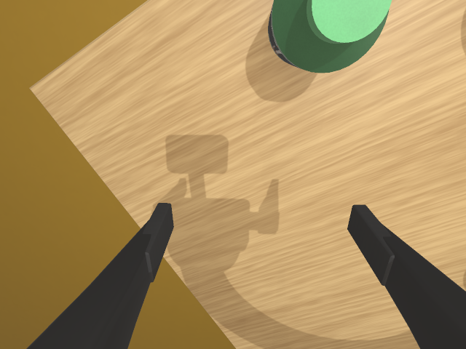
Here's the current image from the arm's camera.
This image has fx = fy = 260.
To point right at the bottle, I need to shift 1.0 inches right and 3.1 inches up.
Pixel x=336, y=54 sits 3.5 inches from the gripper's fingertips.
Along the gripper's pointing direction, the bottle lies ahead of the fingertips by 0.7 inches.
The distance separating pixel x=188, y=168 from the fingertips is 6.4 inches.
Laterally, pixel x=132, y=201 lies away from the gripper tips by 5.1 inches left.
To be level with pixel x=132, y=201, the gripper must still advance 5.9 inches.
